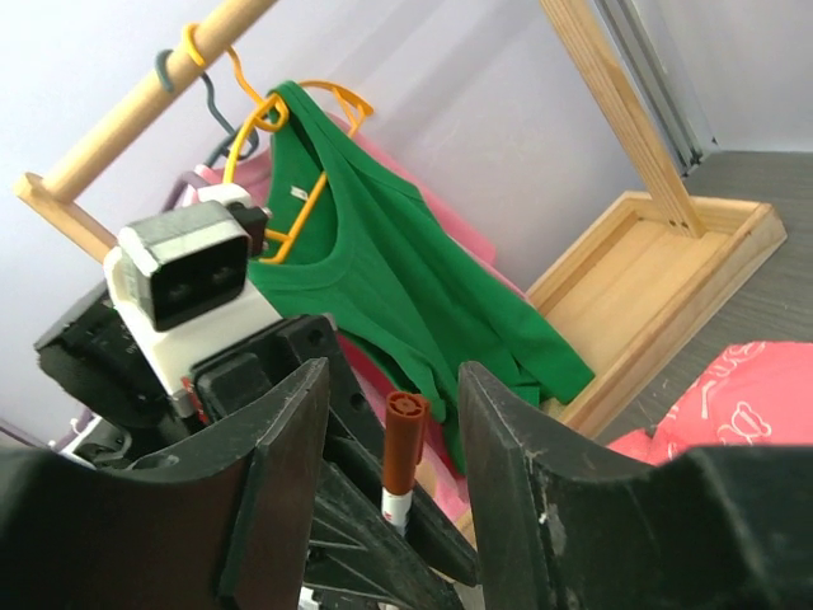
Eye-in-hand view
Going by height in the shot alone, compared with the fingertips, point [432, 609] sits lower.
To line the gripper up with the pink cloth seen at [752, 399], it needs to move 0.309 metres right.
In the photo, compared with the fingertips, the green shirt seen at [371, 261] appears higher.
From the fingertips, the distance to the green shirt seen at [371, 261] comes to 0.364 metres.
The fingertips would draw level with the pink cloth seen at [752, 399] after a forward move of 0.135 metres.
